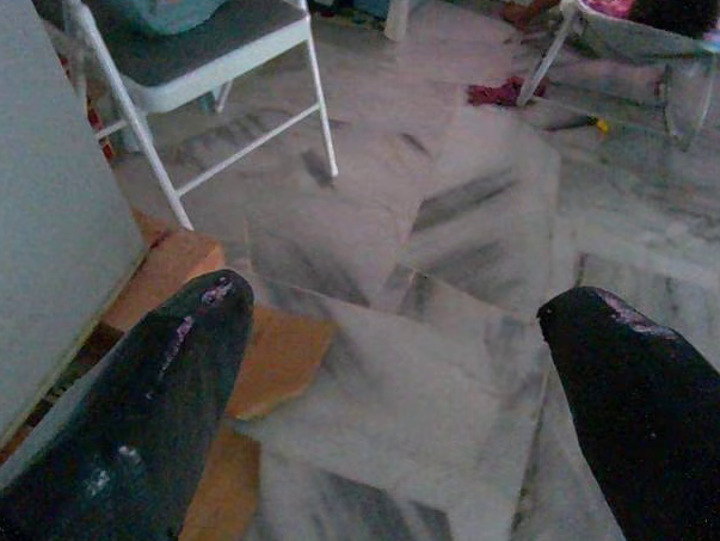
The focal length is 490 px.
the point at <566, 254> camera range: 107.7cm.
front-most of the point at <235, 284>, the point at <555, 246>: The point at <235, 284>.
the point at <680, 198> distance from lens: 122.1cm.
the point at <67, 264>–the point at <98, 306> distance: 9.2cm.
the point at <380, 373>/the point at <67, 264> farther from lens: The point at <380, 373>.
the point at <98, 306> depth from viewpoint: 64.3cm.
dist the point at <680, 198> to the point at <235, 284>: 141.4cm.
